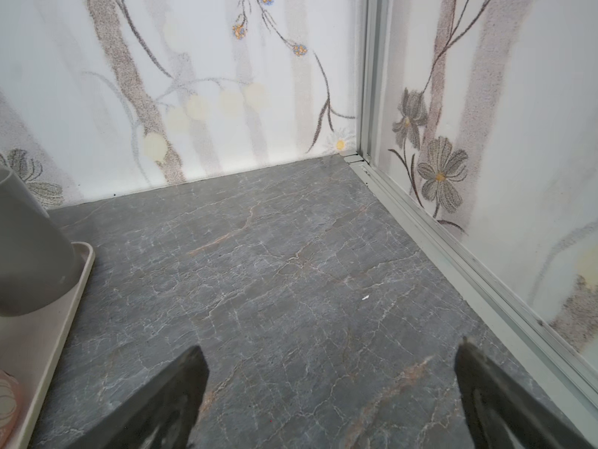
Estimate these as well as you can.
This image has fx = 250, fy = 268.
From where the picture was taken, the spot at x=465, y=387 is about 8.2 centimeters away.
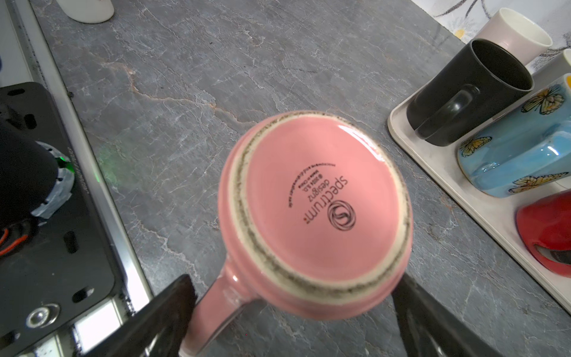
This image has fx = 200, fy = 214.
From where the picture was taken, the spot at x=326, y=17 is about 38.9 centimeters away.
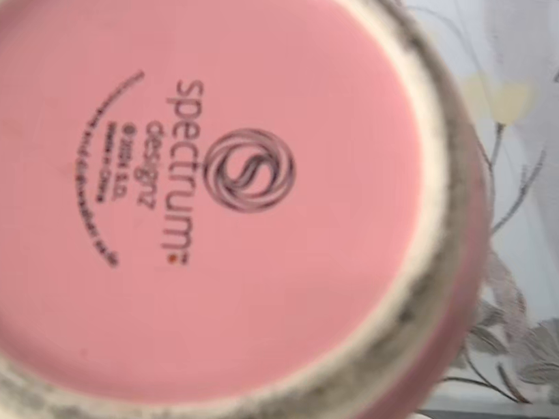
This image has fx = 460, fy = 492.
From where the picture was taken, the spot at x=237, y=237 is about 6.7 centimeters away.
